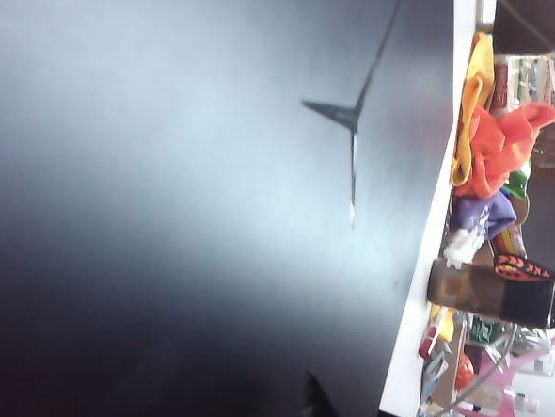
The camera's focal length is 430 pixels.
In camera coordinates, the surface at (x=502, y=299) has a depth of 46.8 centimetres.
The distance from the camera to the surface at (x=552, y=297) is 44.1 centimetres.
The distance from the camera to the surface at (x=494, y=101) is 70.0 centimetres.
